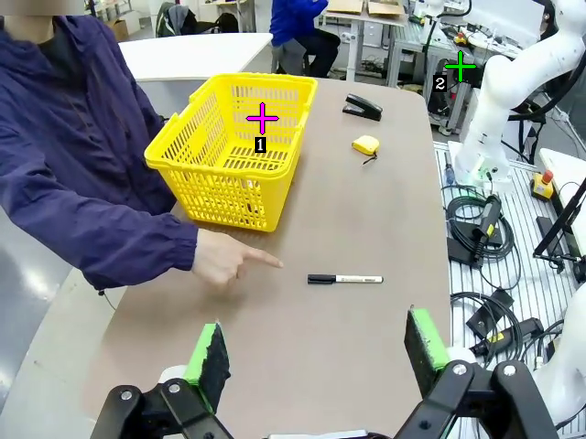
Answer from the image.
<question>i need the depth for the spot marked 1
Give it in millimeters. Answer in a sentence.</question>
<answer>Judging by eye, the spot marked 1 is 788 mm from the camera.</answer>
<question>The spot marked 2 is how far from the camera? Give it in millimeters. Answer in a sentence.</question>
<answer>The camera's distance to the spot marked 2 comes out to 2292 mm.</answer>
